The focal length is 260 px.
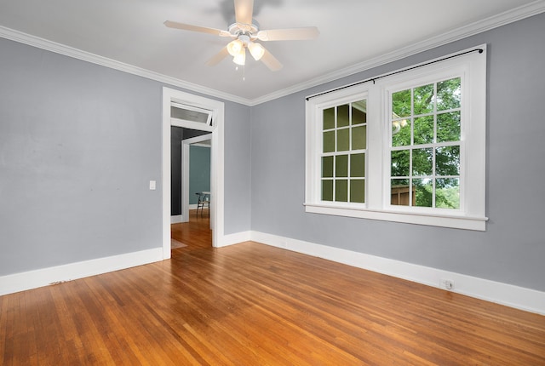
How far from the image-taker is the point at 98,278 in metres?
3.21

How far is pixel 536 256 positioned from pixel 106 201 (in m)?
4.84

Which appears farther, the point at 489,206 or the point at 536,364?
the point at 489,206

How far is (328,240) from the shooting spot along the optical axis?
3.98m

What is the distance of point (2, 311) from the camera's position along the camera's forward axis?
2.39 meters

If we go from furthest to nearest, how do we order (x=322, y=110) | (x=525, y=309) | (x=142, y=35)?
(x=322, y=110), (x=142, y=35), (x=525, y=309)

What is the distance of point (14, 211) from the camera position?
2826 millimetres

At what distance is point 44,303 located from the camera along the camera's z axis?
8.41 ft

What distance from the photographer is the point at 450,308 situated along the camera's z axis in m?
2.44

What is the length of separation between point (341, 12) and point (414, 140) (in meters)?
1.74

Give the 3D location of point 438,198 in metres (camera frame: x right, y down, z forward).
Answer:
(1.97, 0.19, 3.04)

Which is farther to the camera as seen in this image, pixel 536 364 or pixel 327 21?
pixel 327 21

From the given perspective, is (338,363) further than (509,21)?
No

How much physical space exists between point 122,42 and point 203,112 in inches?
71.3

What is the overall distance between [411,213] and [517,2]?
2236 millimetres

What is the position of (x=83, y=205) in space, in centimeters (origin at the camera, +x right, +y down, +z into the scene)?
(-243, 29, 328)

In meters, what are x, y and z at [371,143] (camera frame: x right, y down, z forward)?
(1.35, -0.54, 3.49)

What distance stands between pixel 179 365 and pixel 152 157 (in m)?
2.97

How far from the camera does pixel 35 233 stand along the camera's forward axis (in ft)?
9.67

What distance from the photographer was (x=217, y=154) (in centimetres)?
473

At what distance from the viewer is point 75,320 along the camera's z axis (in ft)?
7.39

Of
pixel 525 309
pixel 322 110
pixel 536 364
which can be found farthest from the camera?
pixel 322 110

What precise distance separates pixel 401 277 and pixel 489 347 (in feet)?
4.24
